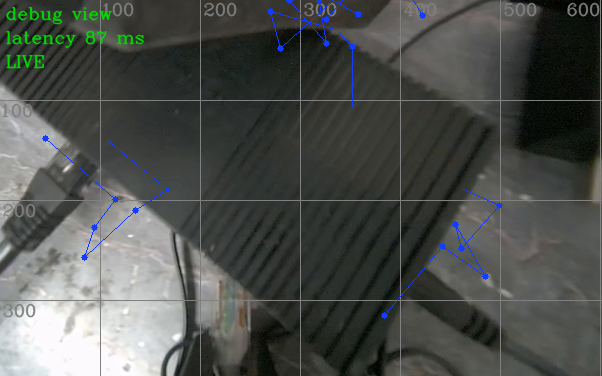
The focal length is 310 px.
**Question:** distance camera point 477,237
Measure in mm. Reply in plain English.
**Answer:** It's 114 mm away.

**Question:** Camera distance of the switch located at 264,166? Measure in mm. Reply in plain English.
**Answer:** The depth is 75 mm.

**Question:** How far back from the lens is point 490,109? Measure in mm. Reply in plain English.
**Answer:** 119 mm or so.

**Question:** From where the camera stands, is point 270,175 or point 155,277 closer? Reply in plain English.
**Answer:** Should be point 270,175.

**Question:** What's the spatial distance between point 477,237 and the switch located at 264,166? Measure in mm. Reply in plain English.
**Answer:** Approximately 77 mm.

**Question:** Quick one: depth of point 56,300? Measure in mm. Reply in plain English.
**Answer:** Depth: 95 mm.

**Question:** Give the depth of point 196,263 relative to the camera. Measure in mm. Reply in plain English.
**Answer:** 102 mm, roughly.

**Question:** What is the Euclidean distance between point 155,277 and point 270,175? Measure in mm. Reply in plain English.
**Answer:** Close to 59 mm.

